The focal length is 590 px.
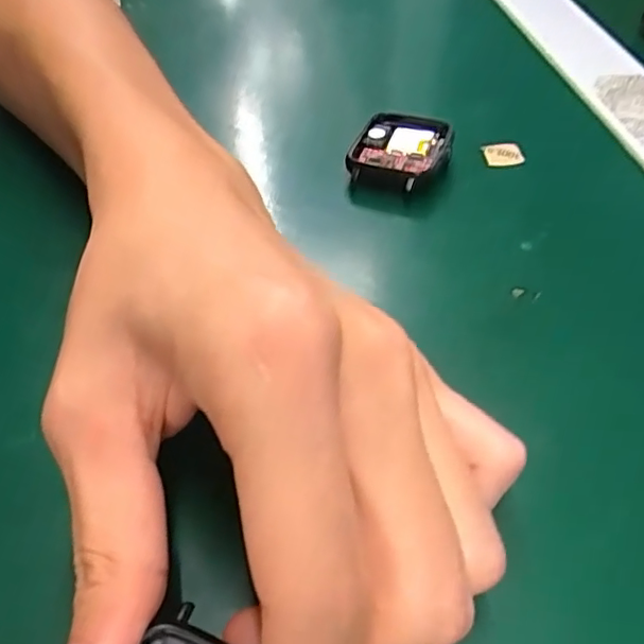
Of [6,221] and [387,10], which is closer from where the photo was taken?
[6,221]

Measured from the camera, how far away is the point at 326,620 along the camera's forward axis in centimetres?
9.2

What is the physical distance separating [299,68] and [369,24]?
32.2 cm

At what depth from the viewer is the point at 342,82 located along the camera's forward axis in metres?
0.93

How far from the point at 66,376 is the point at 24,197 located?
0.577 feet

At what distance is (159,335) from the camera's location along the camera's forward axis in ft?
0.40

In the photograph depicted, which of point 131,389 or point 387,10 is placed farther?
point 387,10

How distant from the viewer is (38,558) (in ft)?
0.49

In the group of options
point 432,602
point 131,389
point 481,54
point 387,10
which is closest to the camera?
point 432,602

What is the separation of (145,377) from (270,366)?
40mm

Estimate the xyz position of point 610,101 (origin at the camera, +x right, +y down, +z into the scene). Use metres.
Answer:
(0.133, -0.099, 0.303)

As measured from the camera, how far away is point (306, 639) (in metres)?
0.09

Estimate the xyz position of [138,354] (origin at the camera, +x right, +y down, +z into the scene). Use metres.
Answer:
(-0.040, 0.008, 0.126)

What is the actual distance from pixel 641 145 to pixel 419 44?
0.44 m

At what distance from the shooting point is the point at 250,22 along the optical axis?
1068mm

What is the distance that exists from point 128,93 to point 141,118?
16 mm

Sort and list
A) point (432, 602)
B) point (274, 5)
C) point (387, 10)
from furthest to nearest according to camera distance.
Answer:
point (274, 5), point (387, 10), point (432, 602)

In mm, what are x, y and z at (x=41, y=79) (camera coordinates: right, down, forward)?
(-99, -84, 216)

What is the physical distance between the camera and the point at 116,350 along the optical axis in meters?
0.13

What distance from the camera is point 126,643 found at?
0.328 ft

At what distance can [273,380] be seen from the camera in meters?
0.10

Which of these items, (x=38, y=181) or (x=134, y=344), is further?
(x=38, y=181)

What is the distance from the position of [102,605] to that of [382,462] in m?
0.06
